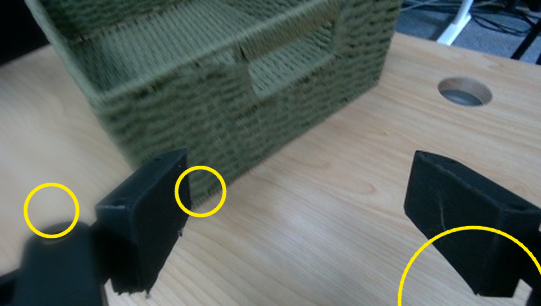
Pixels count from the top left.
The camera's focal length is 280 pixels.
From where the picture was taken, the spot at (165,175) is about 0.076 m away.
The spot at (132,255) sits 0.064 m from the camera.
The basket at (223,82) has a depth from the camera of 0.170 m.
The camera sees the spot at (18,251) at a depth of 0.212 m.
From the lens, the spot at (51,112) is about 0.324 m away.
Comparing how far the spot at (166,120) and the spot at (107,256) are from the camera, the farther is the spot at (166,120).
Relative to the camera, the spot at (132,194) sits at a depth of 0.066 m.
